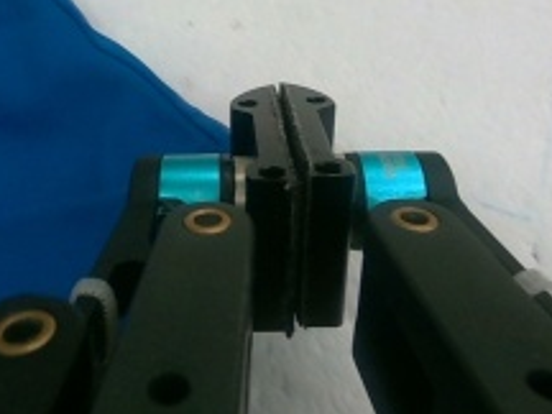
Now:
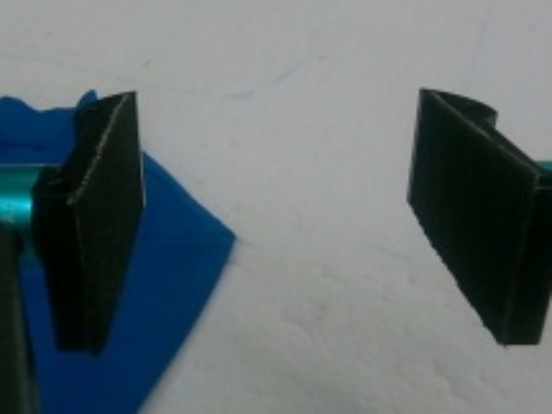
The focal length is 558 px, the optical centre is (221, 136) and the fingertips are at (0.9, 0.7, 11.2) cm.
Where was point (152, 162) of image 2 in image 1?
[117, 46]
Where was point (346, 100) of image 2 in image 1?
out of view
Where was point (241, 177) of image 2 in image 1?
[254, 77]
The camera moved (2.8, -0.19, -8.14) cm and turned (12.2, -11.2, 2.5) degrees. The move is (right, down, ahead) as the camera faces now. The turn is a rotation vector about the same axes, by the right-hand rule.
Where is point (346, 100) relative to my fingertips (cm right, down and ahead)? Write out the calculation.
In image 1: out of view, so can't triangulate
Depth ≈ 23.2 cm
Right of the camera = (x − centre x) × depth / focal length = (346 − 221) × 23.2 / 558 = 5.2 cm
Down from the camera = (y − centre y) × depth / focal length = (100 − 136) × 23.2 / 558 = -1.5 cm
From the fingertips = (right, down, depth) − fingertips = (5.2, -1.5, 23.2) − (0.9, 0.7, 11.2) = (4.3, -2.2, 12.0) cm
Between the fingers? no
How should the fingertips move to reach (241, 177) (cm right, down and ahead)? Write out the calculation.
In image 1: (254, 77)
Lens distortion: small
With the camera's turn undone = (254, 77) rotated by (-12.2, 11.2, -2.5) degrees = (366, 193)
Disparity in x = 366 − 241 = 125 px
Pixels from centre = 366 − 221 = 145 px
Depth = (focal length × move right − pixels from centre × move ahead) / disparity = (558 × 2.8 − 145 × (-8.14)) / 125 = (1562.4 − (-1180.3)) / 125 = 2742.7 / 125 = 21.9 cm
Right of the camera = (x − centre x) × depth / focal length = (241 − 221) × 21.9 / 558 = 0.8 cm
Down from the camera = (y − centre y) × depth / focal length = (177 − 136) × 21.9 / 558 = 1.6 cm
From the fingertips = (right, down, depth) − fingertips = (0.8, 1.6, 21.9) − (0.9, 0.7, 11.2) = (-0.1, 0.9, 10.7) cm
Between the fingers? no
